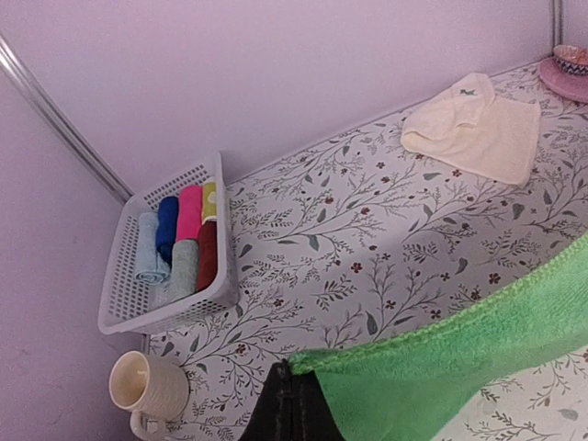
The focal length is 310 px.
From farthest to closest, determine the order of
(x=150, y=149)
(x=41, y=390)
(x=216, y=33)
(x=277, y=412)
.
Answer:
(x=150, y=149) > (x=216, y=33) > (x=41, y=390) > (x=277, y=412)

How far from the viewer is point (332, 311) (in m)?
0.42

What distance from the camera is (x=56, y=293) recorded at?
0.42 m

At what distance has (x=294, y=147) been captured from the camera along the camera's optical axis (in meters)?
0.69

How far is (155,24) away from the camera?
1.505ft

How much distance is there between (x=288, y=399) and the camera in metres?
0.07

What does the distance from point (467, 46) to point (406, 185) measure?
395 mm

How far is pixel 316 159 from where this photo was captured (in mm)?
640

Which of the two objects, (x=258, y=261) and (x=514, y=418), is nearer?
(x=514, y=418)

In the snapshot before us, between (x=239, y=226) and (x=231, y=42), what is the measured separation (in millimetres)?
353

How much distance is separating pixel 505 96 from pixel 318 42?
0.42 meters

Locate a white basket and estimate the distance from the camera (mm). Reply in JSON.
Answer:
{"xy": [114, 267], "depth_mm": 524}

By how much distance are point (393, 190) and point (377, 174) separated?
0.177ft

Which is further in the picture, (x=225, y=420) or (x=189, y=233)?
(x=189, y=233)

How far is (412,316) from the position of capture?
0.36 m

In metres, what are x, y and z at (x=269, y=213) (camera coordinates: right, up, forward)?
(-0.041, 0.005, 0.592)

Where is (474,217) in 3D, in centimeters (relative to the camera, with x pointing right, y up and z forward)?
(27.1, -0.2, 41.1)

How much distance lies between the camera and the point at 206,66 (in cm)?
53.6
